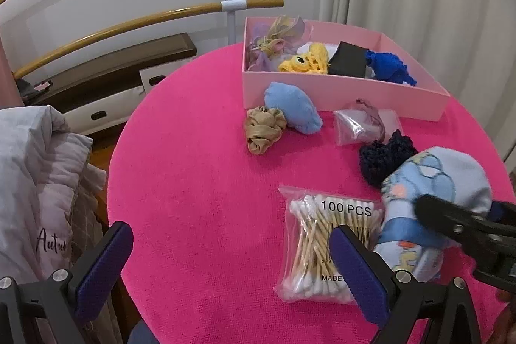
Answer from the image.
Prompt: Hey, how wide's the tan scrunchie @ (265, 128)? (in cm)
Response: 3.5 centimeters

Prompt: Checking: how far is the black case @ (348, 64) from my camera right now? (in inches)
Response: 11.2 inches

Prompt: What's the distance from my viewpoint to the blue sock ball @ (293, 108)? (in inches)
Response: 8.0 inches

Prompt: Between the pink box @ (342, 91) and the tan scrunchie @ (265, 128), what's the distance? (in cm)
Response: 9.5 centimeters

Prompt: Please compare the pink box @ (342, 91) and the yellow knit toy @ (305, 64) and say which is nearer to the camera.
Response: the pink box

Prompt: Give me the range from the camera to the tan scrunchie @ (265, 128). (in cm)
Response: 20.4 centimeters

